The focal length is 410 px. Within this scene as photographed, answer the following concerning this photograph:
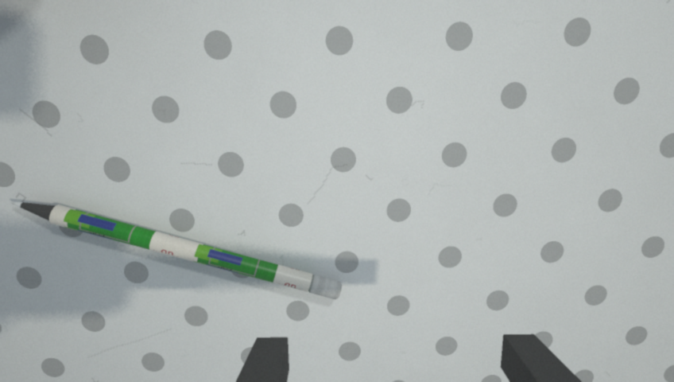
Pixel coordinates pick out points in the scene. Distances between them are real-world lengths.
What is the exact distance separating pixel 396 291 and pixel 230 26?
0.432ft

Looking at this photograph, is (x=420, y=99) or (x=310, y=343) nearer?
(x=420, y=99)

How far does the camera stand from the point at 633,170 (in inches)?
6.90

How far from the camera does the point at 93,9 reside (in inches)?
5.94

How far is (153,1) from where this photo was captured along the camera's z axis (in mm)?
151

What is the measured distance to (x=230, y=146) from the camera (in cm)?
16.6

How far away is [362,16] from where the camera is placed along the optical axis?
0.15m

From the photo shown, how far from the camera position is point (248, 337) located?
0.19m

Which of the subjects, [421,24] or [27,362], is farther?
[27,362]

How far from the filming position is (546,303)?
191 millimetres

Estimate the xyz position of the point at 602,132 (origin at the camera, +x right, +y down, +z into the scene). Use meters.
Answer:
(0.111, -0.024, 0.170)

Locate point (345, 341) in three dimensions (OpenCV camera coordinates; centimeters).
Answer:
(0.4, 7.1, 19.3)

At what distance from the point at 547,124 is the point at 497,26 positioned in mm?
45

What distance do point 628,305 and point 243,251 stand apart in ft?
0.60

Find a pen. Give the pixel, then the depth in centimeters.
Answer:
[183,248], 16.9 centimeters

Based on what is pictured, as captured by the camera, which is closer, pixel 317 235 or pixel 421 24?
pixel 421 24

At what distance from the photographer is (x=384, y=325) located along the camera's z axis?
19.1 centimetres

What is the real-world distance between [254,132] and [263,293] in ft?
0.24
